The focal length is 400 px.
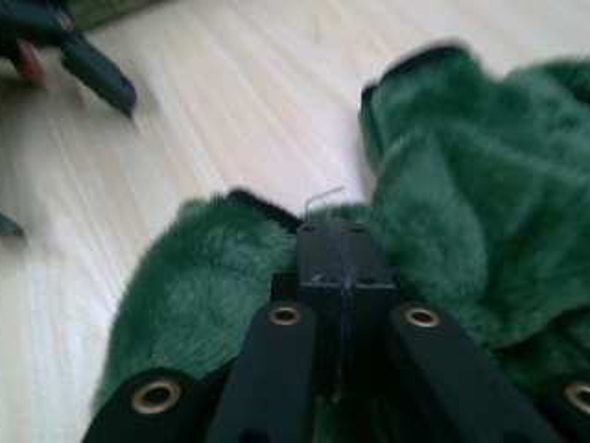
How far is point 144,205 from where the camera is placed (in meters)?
0.189

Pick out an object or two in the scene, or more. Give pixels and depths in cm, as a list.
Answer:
- green fur [544,185]: 11.7 cm

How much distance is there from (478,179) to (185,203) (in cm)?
12.1

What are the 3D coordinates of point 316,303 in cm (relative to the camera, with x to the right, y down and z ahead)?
(0.4, 1.6, 7.7)

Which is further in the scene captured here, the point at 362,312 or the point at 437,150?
the point at 437,150

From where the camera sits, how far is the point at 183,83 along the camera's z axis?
0.748 ft

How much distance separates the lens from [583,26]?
0.218m

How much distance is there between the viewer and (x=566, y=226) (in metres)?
0.111

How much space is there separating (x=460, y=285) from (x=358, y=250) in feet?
0.128

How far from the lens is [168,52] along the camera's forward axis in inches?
9.60

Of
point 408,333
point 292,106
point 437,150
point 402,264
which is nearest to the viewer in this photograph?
point 408,333

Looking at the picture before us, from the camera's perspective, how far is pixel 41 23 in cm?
18.3

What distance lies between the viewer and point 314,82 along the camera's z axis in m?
0.218

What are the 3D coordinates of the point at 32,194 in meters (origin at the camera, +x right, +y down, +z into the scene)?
(-0.133, -0.014, 0.200)

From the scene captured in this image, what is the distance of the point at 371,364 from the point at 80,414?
12.3 centimetres

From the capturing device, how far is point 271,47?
0.774 ft

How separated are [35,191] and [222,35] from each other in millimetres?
139

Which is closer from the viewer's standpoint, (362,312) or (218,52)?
(362,312)
